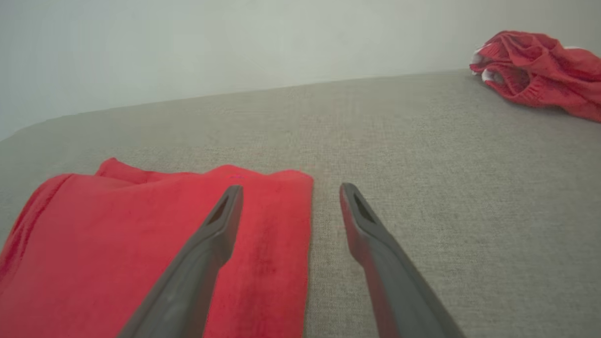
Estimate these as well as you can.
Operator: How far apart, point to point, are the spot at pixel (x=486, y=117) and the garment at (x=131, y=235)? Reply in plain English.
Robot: approx 33.6cm
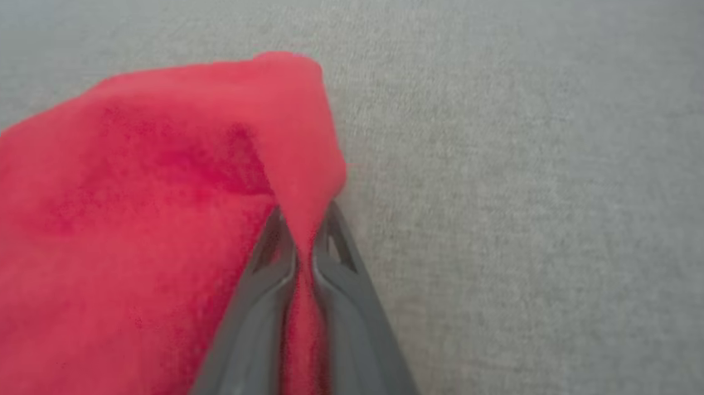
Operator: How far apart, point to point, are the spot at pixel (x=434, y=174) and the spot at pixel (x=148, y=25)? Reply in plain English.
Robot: approx 19.3cm
